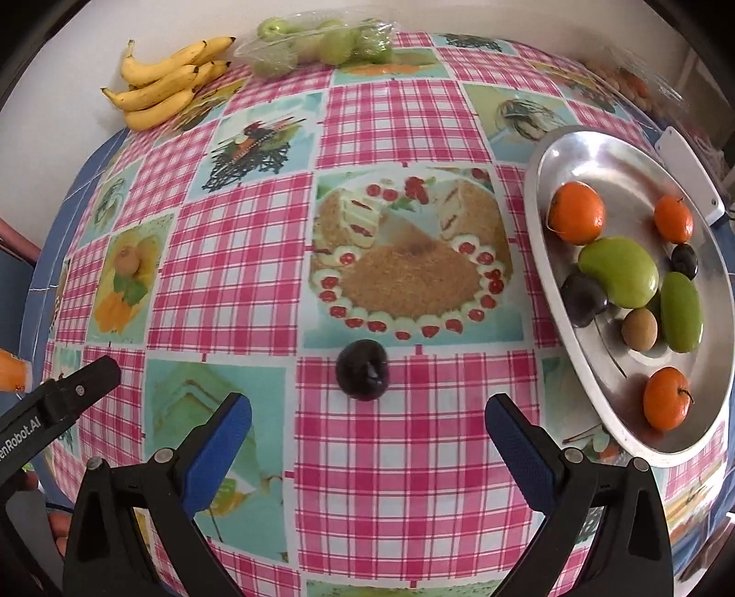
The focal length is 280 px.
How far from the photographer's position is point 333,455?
126 mm

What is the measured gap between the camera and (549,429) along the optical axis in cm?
11.4

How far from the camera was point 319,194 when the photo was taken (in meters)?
0.170

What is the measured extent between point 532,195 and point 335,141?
148 millimetres

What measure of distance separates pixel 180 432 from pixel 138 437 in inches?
2.06

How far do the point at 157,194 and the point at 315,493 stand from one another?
11.70 inches

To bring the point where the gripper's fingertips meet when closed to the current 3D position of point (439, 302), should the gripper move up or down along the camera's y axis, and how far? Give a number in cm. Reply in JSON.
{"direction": "up", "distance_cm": 4.3}

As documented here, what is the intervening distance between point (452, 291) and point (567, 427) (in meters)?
0.099

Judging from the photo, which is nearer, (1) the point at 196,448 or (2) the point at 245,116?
(1) the point at 196,448

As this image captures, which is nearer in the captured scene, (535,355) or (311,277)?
(535,355)

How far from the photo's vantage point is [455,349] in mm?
134

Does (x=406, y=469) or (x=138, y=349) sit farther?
(x=138, y=349)

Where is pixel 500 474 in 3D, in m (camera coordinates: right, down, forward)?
(0.066, 0.078, 0.112)

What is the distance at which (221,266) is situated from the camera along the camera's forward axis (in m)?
0.168

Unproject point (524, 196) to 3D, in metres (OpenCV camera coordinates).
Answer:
(0.079, -0.060, 0.115)

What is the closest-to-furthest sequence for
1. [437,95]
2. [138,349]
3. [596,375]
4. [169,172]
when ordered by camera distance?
1. [596,375]
2. [138,349]
3. [437,95]
4. [169,172]

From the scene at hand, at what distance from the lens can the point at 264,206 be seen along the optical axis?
175 mm

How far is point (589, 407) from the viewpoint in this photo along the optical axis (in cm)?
11.3

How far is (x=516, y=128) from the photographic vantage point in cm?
16.9

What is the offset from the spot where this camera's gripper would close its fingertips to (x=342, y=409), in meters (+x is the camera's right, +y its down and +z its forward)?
(-0.013, 0.010, 0.004)

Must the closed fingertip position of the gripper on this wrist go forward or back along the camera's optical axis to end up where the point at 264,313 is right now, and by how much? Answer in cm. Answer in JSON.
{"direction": "forward", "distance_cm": 2.4}

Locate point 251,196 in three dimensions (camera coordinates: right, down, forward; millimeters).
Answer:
(-84, -87, 180)

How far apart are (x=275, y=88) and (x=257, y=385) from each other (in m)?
0.306

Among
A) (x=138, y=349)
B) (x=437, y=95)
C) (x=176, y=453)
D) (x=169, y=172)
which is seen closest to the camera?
(x=176, y=453)

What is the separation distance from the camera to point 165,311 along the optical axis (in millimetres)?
165

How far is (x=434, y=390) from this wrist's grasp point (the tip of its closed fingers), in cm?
3.2
